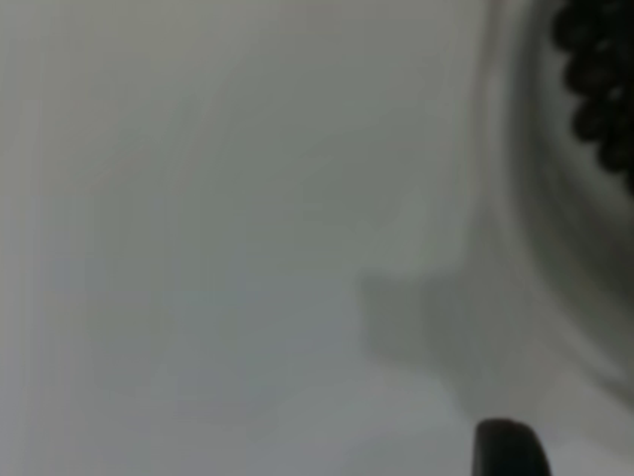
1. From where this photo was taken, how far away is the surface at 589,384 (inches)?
8.1 inches
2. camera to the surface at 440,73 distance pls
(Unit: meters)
0.196 meters
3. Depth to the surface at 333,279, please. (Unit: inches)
8.6 inches
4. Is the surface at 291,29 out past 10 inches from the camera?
no
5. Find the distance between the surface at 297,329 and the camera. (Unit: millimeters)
226 millimeters
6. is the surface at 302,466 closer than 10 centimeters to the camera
no
